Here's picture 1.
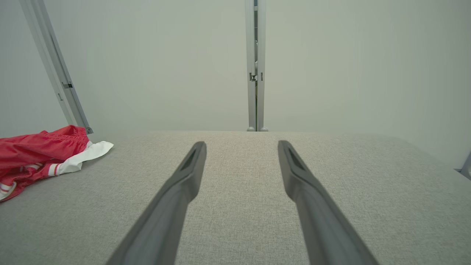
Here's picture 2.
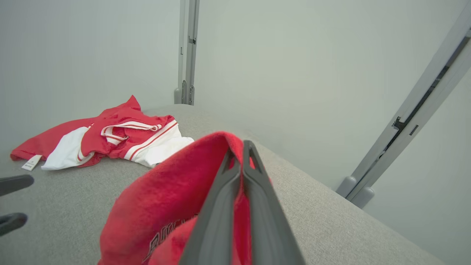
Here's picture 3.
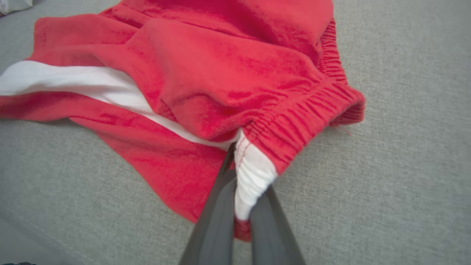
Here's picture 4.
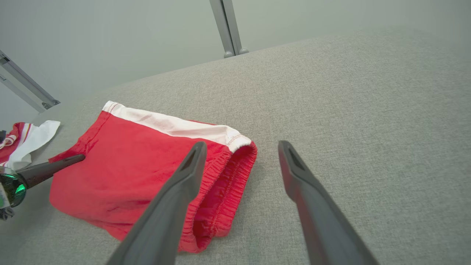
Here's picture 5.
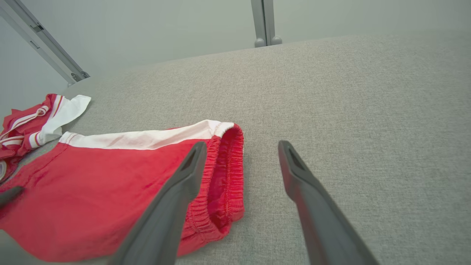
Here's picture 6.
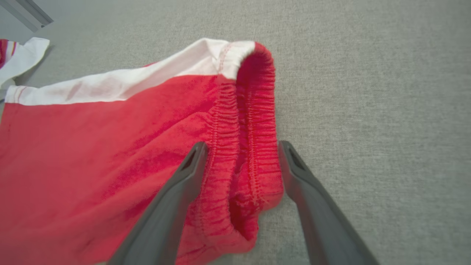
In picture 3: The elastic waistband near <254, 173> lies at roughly 7.0 cm from the camera.
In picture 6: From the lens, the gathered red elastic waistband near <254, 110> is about 11.9 cm away.
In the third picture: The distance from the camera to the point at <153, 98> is 11.4 cm.
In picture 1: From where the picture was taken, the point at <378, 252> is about 21.3 cm away.
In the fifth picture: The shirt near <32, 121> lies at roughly 36.6 cm from the camera.
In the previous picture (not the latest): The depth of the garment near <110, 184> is 22.7 cm.
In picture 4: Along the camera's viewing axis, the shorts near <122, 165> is 25.0 cm out.
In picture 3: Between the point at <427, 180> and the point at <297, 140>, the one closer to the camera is the point at <297, 140>.
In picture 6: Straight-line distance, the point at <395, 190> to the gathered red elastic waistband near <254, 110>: 9.6 cm.
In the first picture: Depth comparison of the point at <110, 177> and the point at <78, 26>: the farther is the point at <78, 26>.
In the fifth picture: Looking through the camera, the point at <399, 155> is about 18.5 cm away.
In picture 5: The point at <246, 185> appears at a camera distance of 20.1 cm.
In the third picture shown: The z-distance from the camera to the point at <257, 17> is 11.9 cm.
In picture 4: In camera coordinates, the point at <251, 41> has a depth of 71.6 cm.
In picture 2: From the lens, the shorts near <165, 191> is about 11.5 cm away.
